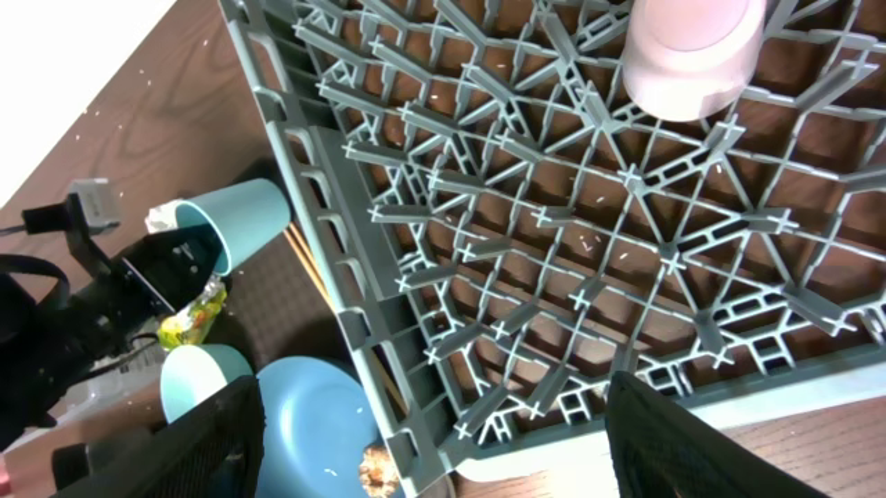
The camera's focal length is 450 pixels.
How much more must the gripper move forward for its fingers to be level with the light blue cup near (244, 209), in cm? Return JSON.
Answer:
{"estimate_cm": 30.8}
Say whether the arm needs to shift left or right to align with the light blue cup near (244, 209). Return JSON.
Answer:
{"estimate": "left"}
